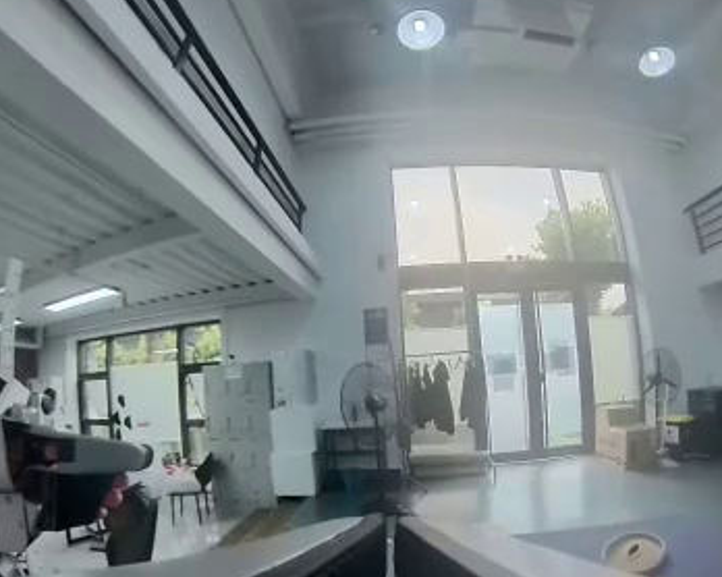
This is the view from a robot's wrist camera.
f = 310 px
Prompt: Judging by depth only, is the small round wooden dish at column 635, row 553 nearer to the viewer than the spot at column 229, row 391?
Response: yep

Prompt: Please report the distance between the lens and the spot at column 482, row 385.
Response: Estimated at 373.0 centimetres.

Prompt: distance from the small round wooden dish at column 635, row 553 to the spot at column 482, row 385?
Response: Roughly 341.0 centimetres in a straight line.

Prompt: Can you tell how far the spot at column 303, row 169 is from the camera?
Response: About 472.6 centimetres from the camera.

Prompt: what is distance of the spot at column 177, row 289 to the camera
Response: The depth is 405.8 centimetres.

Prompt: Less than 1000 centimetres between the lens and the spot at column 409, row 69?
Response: yep

